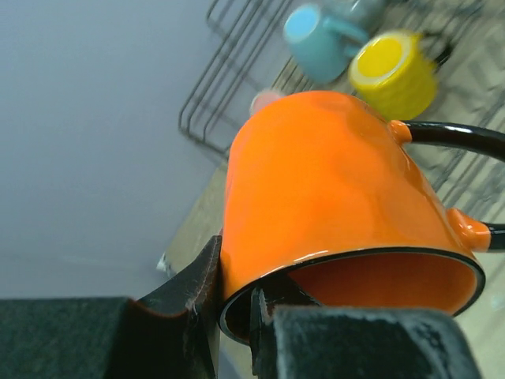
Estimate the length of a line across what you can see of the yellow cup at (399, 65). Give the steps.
Physical size ≈ 10.9 cm
Edges: (370, 41), (435, 94)
Size in pixels = sqrt((435 - 370)^2 + (94 - 41)^2) = 84 px
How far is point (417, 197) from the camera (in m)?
0.092
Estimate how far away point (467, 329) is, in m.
0.355
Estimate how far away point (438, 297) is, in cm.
11.8
